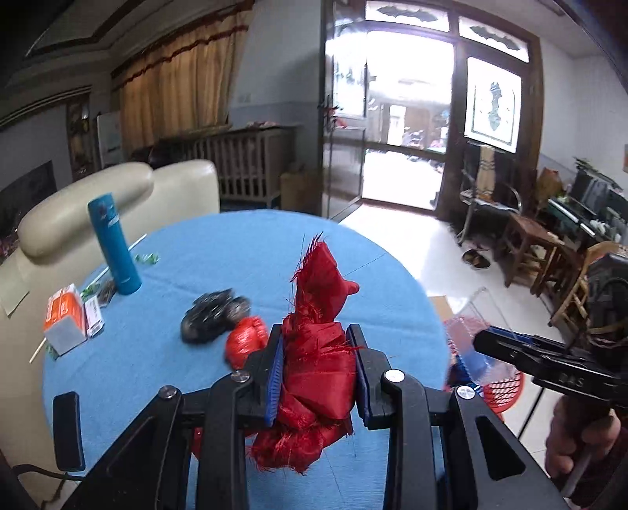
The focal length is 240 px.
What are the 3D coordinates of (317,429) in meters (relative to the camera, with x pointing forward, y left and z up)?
(0.082, -0.002, -0.064)

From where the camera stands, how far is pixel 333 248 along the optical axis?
23.57 inches

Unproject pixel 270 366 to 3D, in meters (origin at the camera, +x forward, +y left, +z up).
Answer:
(0.083, 0.016, -0.036)

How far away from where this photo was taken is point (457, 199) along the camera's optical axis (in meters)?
2.186

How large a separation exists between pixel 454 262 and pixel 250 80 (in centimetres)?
282.2

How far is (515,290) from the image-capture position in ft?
4.556

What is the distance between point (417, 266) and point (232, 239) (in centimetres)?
140.3

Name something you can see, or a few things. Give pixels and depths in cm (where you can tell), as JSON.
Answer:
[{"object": "round blue table", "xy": [220, 258], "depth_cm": 55.3}, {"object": "cream sofa", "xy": [131, 181], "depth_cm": 57.3}, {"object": "crumpled red cloth scrap", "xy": [318, 353], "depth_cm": 9.7}, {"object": "teal bottle", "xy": [113, 243], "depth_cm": 37.0}, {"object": "orange box", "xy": [64, 317]}, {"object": "black plastic bag", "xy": [214, 316], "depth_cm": 33.2}]

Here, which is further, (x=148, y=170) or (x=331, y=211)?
(x=331, y=211)

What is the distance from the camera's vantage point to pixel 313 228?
0.694 m

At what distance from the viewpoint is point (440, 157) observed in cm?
215.2

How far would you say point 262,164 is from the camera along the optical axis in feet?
6.472

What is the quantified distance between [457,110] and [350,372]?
2735 millimetres

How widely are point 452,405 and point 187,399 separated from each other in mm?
89

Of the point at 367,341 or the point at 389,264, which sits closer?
the point at 367,341

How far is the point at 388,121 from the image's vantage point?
2196 millimetres

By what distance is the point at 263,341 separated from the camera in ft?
1.058

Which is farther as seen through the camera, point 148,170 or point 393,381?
point 148,170
